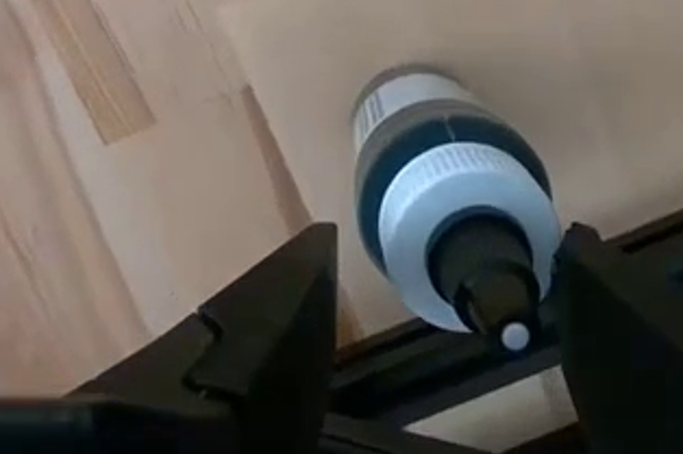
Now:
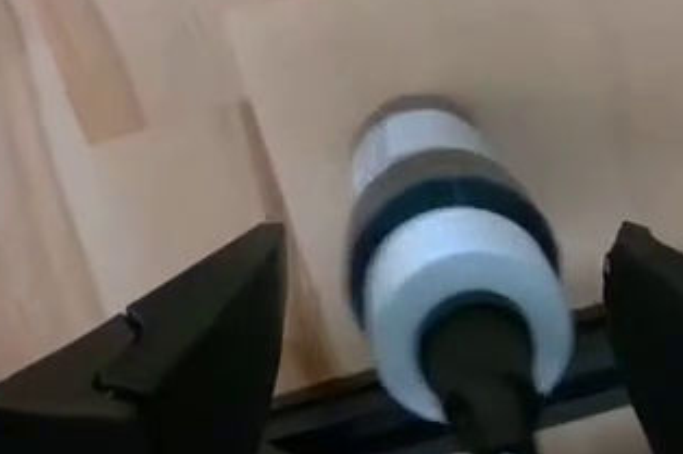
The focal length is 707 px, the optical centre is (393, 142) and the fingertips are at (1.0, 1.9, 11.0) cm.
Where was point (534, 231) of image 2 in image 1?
[521, 157]
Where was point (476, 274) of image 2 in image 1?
[470, 192]
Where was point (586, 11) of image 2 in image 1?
out of view
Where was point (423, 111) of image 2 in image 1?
[410, 76]
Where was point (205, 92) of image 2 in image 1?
[208, 83]
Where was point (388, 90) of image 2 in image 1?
[378, 63]
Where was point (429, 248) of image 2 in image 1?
[426, 179]
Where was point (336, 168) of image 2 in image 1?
[339, 140]
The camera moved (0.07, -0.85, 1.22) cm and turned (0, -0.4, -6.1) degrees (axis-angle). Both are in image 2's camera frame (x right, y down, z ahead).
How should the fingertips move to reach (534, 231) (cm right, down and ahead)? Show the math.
Same point in image 1: (521, 157)
Lens distortion: small
Corrected for the turn = (521, 157) rotated by (0, 0.4, 6.1) degrees = (524, 171)
Parallax in y = 171 - 231 = -60 px
Pixels from centre = 171 - 142 = 29 px
Depth = (focal length · move down - pixels from centre · move ahead) / parallax = (707 · (-0.85) - 29 · 1.22) / (-60) = (-600.95 - 35.38) / (-60) = -636.33 / (-60) = 10.6 cm
Right of the camera = (x - centre x) · depth / focal length = (534 - 393) · 10.6 / 707 = 2.1 cm
Down from the camera = (y - centre y) · depth / focal length = (231 - 142) · 10.6 / 707 = 1.3 cm
From the fingertips = (right, down, depth) - fingertips = (2.1, 1.3, 10.6) - (1.0, 1.9, 11.0) = (1.1, -0.6, -0.4) cm
Between the fingers? yes
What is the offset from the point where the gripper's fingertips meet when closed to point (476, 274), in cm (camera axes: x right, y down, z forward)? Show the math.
Same point in image 1: (470, 192)
Lens distortion: small
Corrected for the turn = (470, 192) rotated by (0, 0.4, 6.1) degrees = (469, 200)
Parallax in y = 200 - 274 = -74 px
Pixels from centre = 200 - 142 = 58 px
Depth = (focal length · move down - pixels from centre · move ahead) / parallax = (707 · (-0.85) - 58 · 1.22) / (-74) = (-600.95 - 70.76) / (-74) = -671.71 / (-74) = 9.1 cm
Right of the camera = (x - centre x) · depth / focal length = (476 - 393) · 9.1 / 707 = 1.1 cm
Down from the camera = (y - centre y) · depth / focal length = (274 - 142) · 9.1 / 707 = 1.7 cm
From the fingertips = (right, down, depth) - fingertips = (1.1, 1.7, 9.1) - (1.0, 1.9, 11.0) = (0.1, -0.2, -1.9) cm
Between the fingers? yes
